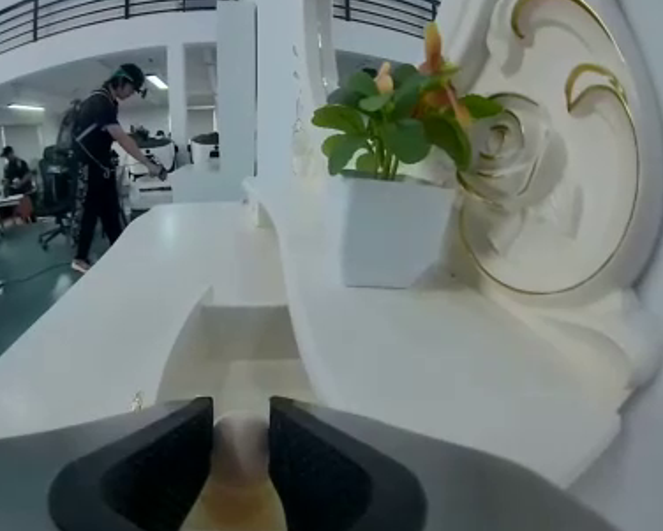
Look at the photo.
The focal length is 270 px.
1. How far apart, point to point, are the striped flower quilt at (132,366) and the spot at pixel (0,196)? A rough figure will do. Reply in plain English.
I can't answer that: there isn't a striped flower quilt in the photo.
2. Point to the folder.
I don't see any folder in this image.
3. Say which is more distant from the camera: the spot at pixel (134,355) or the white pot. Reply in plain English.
The spot at pixel (134,355).
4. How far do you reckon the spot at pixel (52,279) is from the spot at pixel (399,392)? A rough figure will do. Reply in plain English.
~2.62 m
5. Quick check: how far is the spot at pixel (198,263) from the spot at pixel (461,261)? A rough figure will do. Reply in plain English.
They're about 0.35 m apart.
